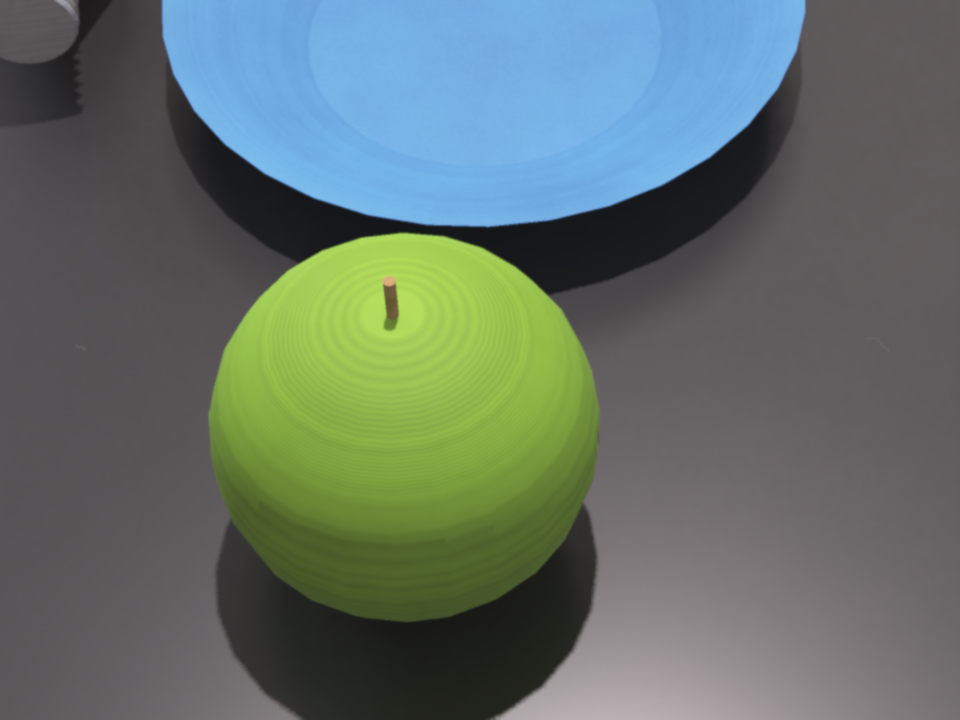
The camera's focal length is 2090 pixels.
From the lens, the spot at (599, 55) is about 54.9 cm away.
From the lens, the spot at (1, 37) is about 52.8 cm away.
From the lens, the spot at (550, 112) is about 53.7 cm away.
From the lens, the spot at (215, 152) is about 53.8 cm away.
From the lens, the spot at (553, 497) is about 41.3 cm away.
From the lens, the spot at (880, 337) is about 49.4 cm away.
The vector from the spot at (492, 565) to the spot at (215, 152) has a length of 17.2 cm.
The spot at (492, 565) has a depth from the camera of 41.2 cm.
